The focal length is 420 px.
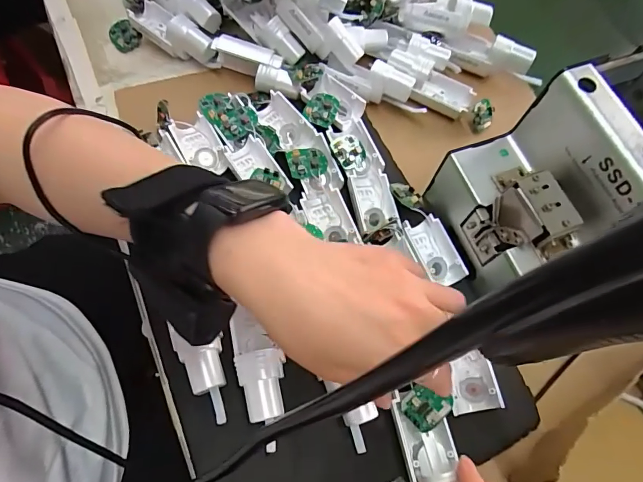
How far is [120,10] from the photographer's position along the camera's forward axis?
0.445m

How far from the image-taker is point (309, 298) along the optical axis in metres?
0.196

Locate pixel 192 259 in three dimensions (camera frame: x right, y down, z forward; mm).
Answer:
(-65, 9, 209)

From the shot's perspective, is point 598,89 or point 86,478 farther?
point 86,478

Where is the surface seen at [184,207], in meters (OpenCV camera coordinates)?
(-0.067, -0.017, 0.203)

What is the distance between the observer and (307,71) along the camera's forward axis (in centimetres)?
39.2

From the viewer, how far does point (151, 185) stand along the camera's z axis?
0.205 meters

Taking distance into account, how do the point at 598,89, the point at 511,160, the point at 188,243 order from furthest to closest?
1. the point at 511,160
2. the point at 598,89
3. the point at 188,243

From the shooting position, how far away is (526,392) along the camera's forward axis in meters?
0.316

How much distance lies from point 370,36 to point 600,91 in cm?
23.0

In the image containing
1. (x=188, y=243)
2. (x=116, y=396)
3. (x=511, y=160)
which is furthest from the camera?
(x=116, y=396)

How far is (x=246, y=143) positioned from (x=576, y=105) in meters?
0.246

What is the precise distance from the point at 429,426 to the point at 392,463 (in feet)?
0.126

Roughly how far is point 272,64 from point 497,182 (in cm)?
23.8

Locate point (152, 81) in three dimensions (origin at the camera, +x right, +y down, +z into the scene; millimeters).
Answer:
(-170, -161, 417)

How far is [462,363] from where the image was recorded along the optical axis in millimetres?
313

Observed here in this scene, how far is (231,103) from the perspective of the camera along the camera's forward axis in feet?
1.237

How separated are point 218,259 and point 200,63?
0.302 m

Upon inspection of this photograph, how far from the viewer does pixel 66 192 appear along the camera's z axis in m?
0.237

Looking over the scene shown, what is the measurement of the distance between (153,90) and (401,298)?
1.140 feet

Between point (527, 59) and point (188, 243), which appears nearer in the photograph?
point (188, 243)

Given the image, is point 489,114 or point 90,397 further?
point 489,114

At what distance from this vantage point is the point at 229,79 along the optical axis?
0.425m
